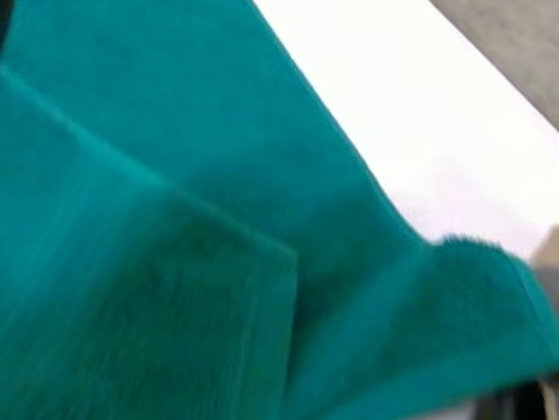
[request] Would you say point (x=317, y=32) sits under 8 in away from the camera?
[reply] no
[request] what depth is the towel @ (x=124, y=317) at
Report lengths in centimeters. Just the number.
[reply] 25
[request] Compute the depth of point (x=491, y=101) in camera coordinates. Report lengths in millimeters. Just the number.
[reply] 561
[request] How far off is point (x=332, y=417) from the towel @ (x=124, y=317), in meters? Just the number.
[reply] 0.09
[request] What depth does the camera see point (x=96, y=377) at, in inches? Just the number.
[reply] 9
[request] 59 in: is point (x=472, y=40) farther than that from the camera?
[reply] no
